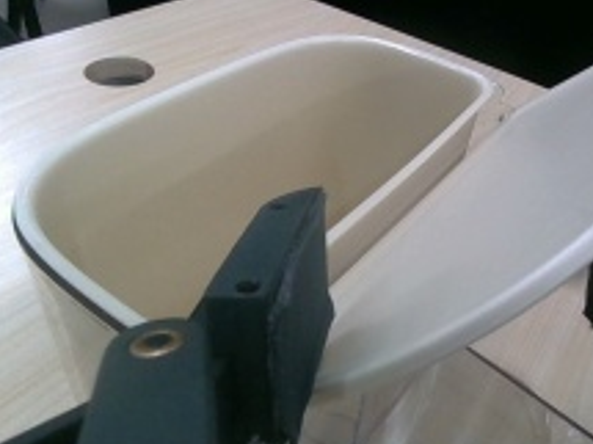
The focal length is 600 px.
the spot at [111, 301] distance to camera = 13 centimetres
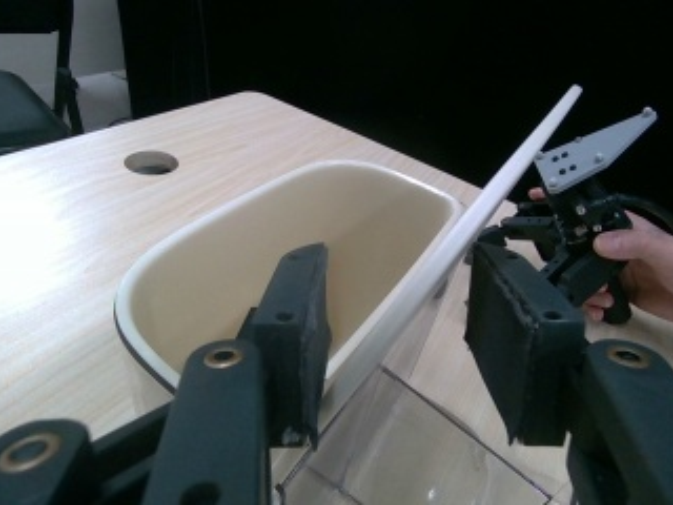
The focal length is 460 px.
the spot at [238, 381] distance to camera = 7 centimetres
